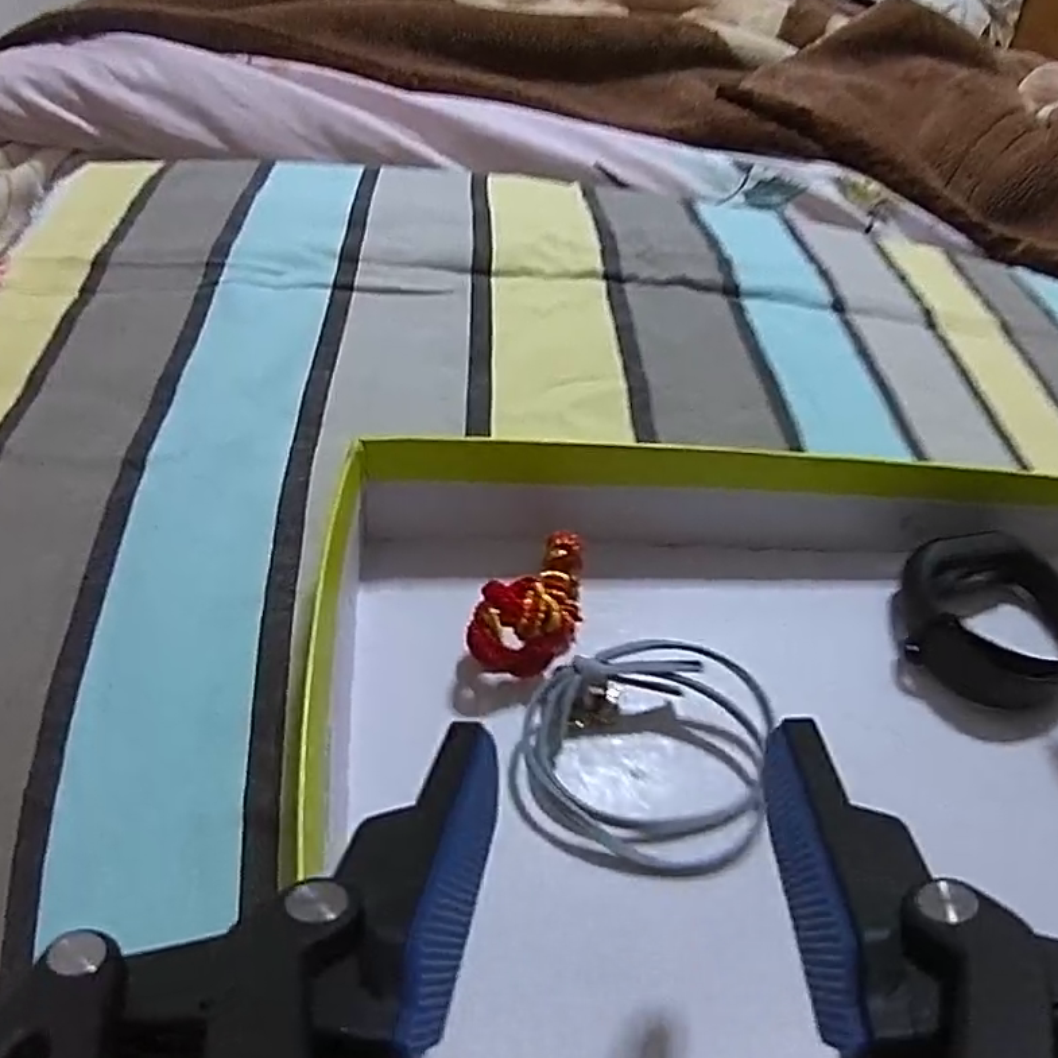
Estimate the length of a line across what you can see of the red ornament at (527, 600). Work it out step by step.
True span: about 2.4 cm
Endpoints: (484, 583), (580, 622)
Span in the image = sqrt((580 - 484)^2 + (622 - 583)^2) = 104 px
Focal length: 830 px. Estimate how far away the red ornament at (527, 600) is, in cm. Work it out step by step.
Distance from the camera = focal length * true span / span in the image = 830 * 2.4 / 104 = 19.2 cm
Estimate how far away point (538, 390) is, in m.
0.263
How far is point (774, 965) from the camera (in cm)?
15.1
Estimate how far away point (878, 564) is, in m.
0.236
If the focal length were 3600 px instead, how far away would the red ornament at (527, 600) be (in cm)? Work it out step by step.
Distance from the camera = focal length * true span / span in the image = 3600 * 2.4 / 104 = 83.1 cm
